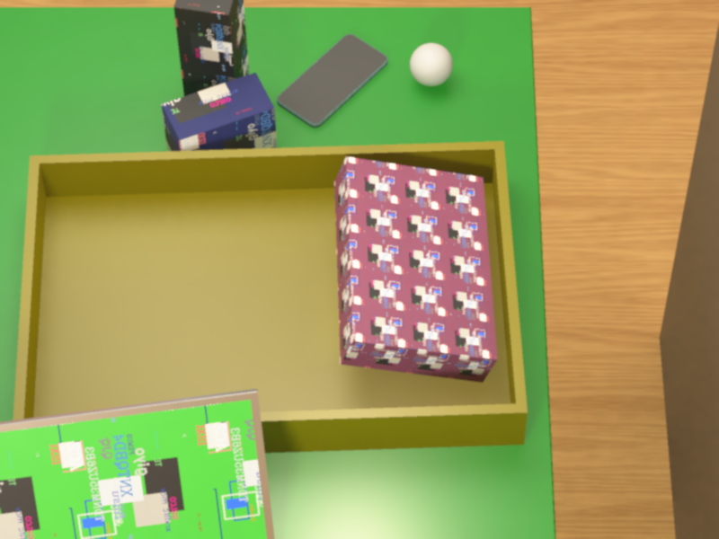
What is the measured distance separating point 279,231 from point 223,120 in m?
0.158

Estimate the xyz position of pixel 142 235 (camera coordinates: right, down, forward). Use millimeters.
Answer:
(-276, -43, 2859)

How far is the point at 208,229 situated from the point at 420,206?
0.280m

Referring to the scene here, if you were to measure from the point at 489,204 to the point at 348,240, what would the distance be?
240mm

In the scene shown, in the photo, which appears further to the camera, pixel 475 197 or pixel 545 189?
pixel 545 189

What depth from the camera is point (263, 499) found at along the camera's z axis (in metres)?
2.561

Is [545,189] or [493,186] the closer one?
[493,186]

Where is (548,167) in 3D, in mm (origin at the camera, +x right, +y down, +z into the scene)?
(335, -181, 3988)

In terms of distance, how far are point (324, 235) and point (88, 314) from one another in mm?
316

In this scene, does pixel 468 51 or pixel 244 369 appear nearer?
pixel 244 369

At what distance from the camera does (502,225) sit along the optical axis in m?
2.775

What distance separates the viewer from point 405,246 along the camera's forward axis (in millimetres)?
2745

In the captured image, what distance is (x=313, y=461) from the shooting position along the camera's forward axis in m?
2.675

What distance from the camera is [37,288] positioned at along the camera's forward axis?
2780 mm

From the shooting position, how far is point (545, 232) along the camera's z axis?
3908mm

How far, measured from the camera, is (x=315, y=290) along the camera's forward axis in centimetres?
280.9

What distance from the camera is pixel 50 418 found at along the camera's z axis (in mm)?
2491
